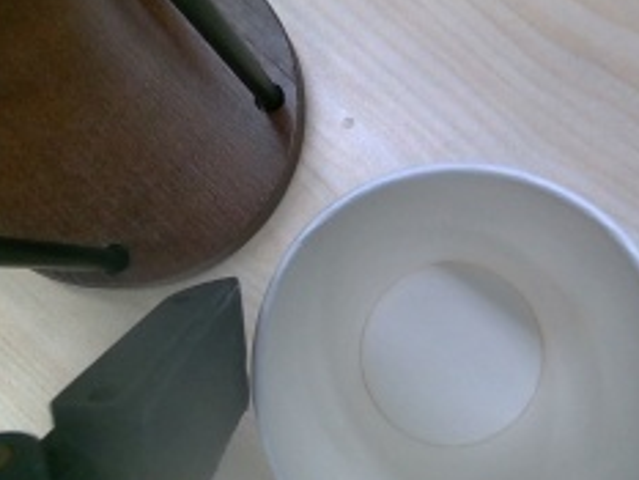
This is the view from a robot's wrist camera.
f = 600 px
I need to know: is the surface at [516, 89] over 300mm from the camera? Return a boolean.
False

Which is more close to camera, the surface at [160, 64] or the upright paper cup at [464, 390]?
The upright paper cup at [464, 390], I think.

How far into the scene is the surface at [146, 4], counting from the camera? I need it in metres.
The surface at [146, 4] sits about 0.190m away.

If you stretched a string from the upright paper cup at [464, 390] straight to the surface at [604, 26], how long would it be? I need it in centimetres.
My estimate is 11.9cm.

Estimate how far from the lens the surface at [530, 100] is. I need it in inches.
The surface at [530, 100] sits about 6.9in away.

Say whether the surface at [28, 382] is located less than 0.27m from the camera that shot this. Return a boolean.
True

